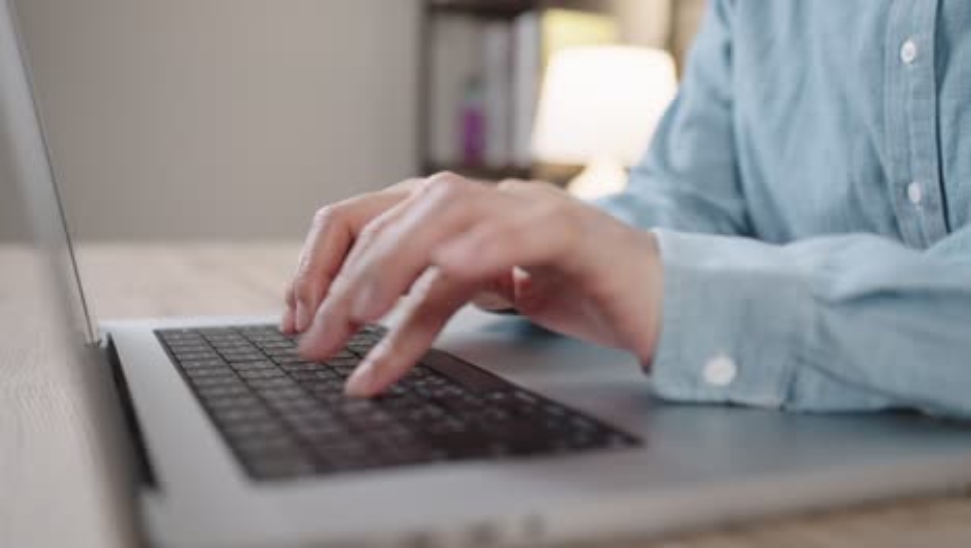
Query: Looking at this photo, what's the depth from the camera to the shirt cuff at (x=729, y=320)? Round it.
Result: 85cm.
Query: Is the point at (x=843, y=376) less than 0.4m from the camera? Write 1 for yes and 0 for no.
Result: 0
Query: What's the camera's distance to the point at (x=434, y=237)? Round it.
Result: Depth: 81cm.
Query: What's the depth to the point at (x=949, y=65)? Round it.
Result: About 111cm from the camera.
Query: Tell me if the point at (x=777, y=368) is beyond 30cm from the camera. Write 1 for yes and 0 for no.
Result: 1
